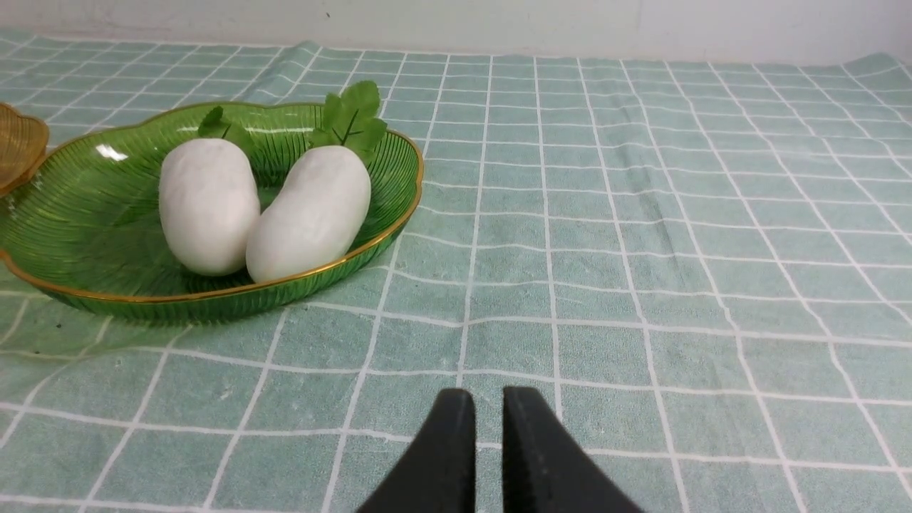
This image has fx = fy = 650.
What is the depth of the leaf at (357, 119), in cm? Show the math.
Real span ≈ 4.6 cm
Endpoints: (323, 107), (385, 129)
Span in the image = √((385 − 323)² + (129 − 107)²) = 66 px
Distance from the camera = focal length × real span / span in the image = 650 × 4.6 / 66 = 45.3 cm
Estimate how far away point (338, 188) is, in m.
0.38
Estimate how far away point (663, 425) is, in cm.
29.5
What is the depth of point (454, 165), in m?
0.52
